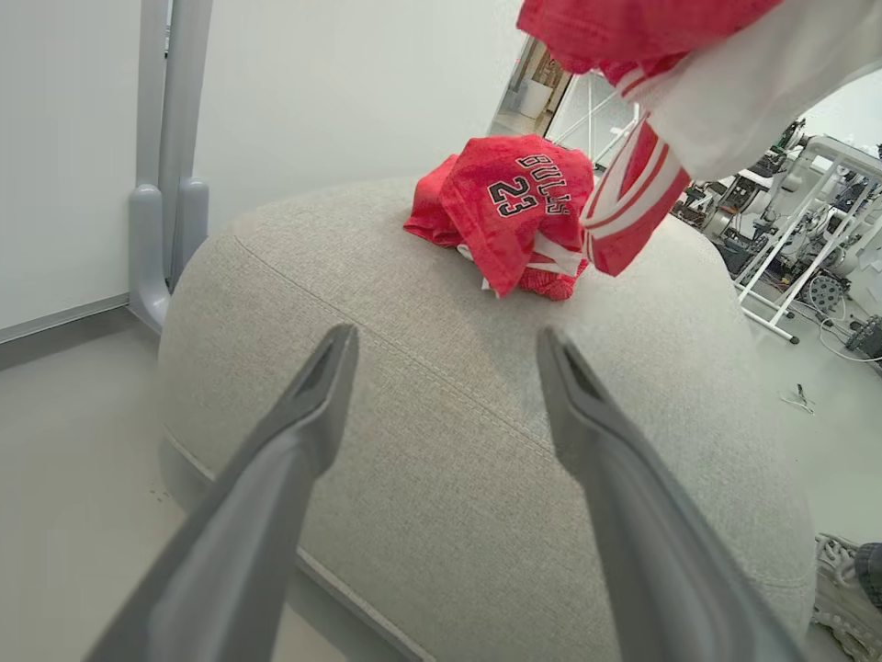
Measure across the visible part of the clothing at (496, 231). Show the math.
True span ~ 11.9 cm
Edges: (491, 288), (505, 136)
Span in the image = sqrt((505 - 491)**2 + (288 - 136)**2) = 153 px
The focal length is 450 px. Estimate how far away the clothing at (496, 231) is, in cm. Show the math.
Distance = focal length * true span / span in the image = 450 * 11.9 / 153 = 35.0 cm
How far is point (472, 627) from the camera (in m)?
0.310
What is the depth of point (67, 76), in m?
0.418
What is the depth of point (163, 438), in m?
0.538
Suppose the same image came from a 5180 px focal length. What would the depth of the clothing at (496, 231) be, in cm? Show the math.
Distance = focal length * true span / span in the image = 5180 * 11.9 / 153 = 402.9 cm
